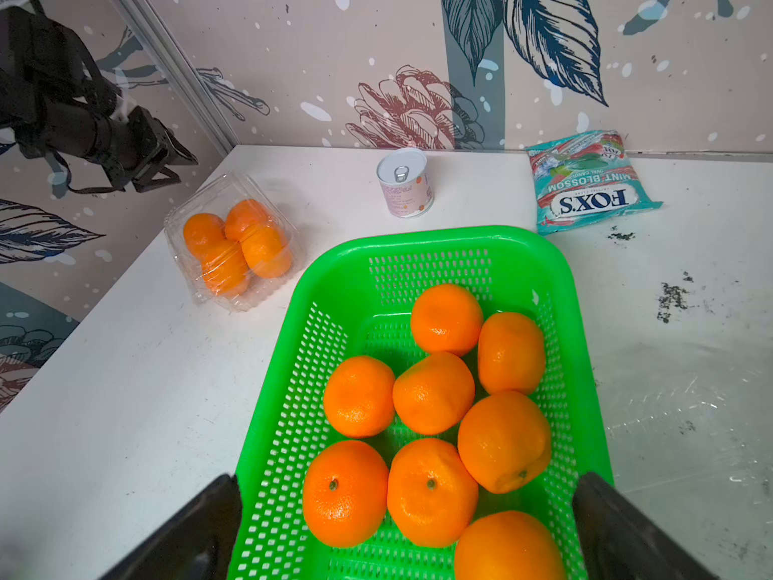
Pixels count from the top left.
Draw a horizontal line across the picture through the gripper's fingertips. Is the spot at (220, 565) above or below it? The spot at (220, 565) appears below the gripper's fingertips in the picture.
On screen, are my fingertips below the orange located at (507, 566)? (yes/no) No.
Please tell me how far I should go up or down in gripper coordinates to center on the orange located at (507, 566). In the gripper frame, the vertical correction needed to align with the orange located at (507, 566) is 15.8 centimetres down.
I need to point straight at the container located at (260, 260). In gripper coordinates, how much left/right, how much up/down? It's 20.1 centimetres to the left and 7.4 centimetres down.
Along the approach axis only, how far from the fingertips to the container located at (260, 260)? 36.5 centimetres from the fingertips.
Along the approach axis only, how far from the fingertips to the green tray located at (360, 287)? 28.9 centimetres from the fingertips.
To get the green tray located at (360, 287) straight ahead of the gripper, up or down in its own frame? It's down.
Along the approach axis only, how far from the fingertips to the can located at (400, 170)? 44.2 centimetres from the fingertips.
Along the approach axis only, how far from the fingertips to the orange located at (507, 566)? 6.3 centimetres from the fingertips.
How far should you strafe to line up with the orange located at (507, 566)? 6.5 centimetres to the right or so.
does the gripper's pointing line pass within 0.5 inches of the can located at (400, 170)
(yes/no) No.
